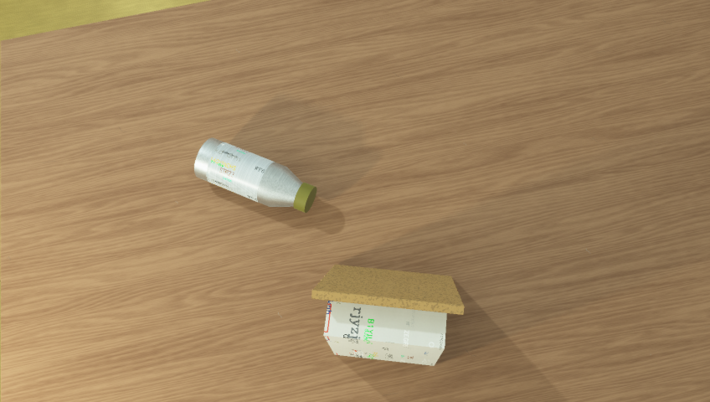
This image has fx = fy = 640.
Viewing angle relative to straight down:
21 deg
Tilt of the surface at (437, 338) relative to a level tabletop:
0 deg
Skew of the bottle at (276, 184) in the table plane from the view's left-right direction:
24 deg
